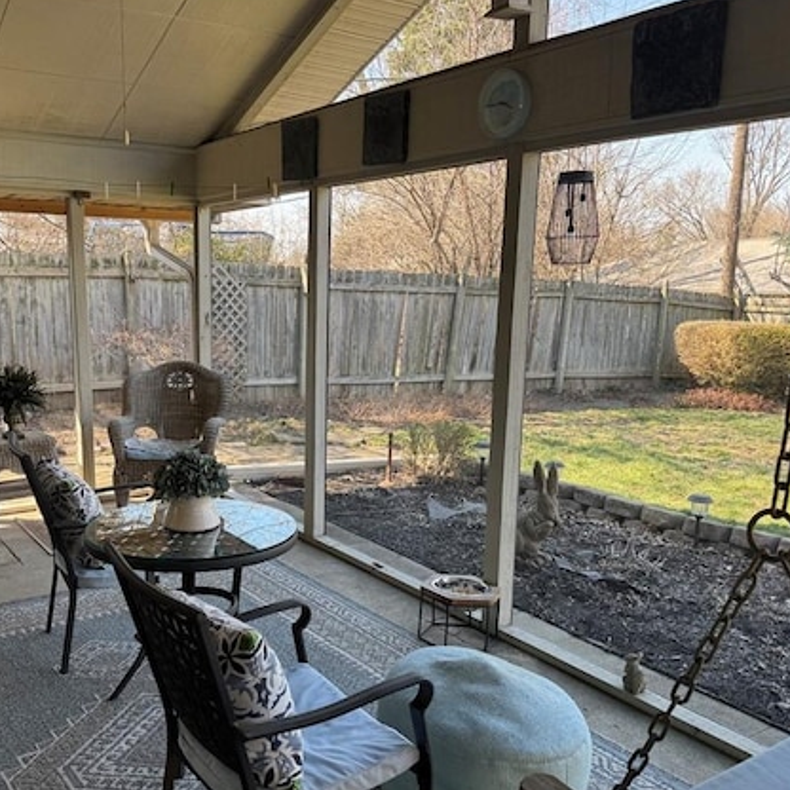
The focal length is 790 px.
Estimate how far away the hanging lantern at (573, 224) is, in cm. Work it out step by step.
Endpoints: (573, 170), (573, 267)
Real size ~ 38.0 cm
Size in pixels = 267 - 170 = 97 px
Distance from the camera = focal length * real size / size in pixels = 790 * 38.0 / 97 = 309.5 cm
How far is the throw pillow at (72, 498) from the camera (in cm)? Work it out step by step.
Endpoints: (49, 459), (83, 527)
Real size ~ 29.3 cm
Size in pixels = sqrt((83 - 49)**2 + (527 - 459)**2) = 76 px
Distance from the camera = focal length * real size / size in pixels = 790 * 29.3 / 76 = 304.6 cm
